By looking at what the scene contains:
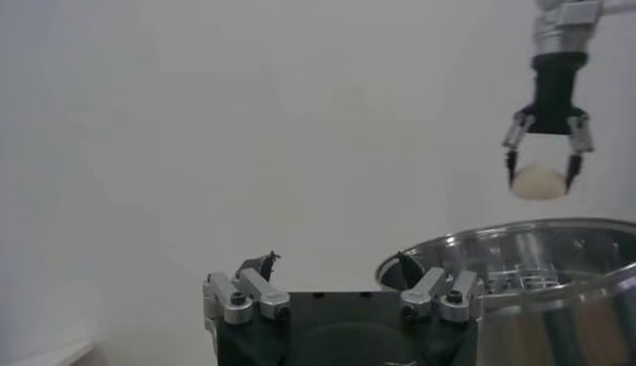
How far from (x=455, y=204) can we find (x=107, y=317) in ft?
2.551

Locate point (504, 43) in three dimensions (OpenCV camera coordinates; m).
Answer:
(0.380, -0.290, 0.667)

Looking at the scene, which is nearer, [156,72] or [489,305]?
[489,305]

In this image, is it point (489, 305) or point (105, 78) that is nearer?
point (489, 305)

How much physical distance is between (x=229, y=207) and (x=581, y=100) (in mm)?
772

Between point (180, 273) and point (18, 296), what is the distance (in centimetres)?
34.2

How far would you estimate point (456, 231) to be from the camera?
686mm

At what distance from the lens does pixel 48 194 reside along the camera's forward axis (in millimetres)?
662

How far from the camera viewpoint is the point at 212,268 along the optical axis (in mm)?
692

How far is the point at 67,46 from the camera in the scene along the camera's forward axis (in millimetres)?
629

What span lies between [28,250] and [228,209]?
423 mm

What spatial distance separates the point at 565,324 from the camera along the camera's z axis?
25.4 cm

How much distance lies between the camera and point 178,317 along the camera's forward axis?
698mm

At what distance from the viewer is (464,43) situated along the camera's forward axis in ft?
2.176

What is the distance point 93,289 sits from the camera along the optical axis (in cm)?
68.7

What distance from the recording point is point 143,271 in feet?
2.253

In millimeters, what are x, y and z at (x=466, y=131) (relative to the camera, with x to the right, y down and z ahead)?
(305, -109, 676)

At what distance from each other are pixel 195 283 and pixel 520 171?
645 mm

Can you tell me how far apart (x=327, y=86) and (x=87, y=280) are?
2.122ft

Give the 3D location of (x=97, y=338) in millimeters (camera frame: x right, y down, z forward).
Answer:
(-478, 332, 698)

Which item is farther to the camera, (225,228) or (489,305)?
(225,228)
